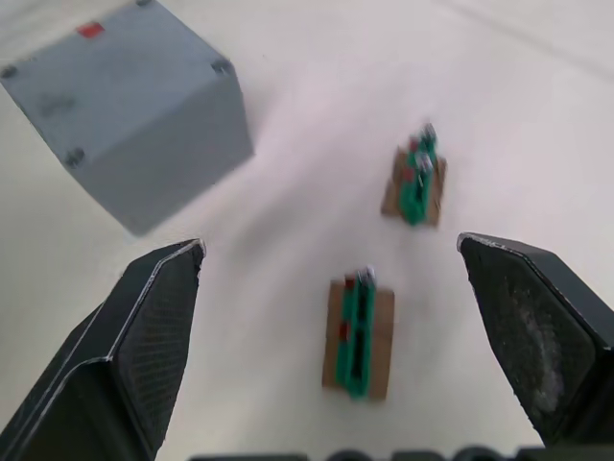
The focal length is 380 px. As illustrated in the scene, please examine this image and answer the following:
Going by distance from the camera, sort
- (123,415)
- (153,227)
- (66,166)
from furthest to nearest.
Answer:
(153,227) → (66,166) → (123,415)

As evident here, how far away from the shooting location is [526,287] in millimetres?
73

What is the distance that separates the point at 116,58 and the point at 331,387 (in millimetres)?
158

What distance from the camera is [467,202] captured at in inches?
7.10

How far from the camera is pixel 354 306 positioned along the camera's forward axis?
14.5 centimetres

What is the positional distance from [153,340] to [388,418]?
3.99 inches

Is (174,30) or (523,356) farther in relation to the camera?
(174,30)

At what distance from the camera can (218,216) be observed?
184 mm

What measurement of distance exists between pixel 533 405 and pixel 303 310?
97 millimetres

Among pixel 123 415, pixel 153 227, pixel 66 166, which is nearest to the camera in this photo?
pixel 123 415

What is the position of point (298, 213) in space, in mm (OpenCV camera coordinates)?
(-4, -7, 182)

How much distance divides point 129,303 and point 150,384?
15mm

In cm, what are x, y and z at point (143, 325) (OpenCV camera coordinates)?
(-2.8, 1.7, 6.5)

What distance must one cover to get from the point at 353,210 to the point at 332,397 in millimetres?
83

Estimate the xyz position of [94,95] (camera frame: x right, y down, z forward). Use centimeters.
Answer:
(-8.2, -5.1, 14.6)

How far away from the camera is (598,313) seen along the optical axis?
2.42 inches

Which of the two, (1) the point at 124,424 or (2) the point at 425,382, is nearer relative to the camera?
(1) the point at 124,424

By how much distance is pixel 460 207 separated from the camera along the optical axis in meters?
0.179

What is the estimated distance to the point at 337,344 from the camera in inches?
5.80

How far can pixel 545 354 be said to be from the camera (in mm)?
68

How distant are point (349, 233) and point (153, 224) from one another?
0.299ft

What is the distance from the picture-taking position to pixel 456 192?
18.3cm

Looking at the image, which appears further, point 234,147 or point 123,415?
point 234,147
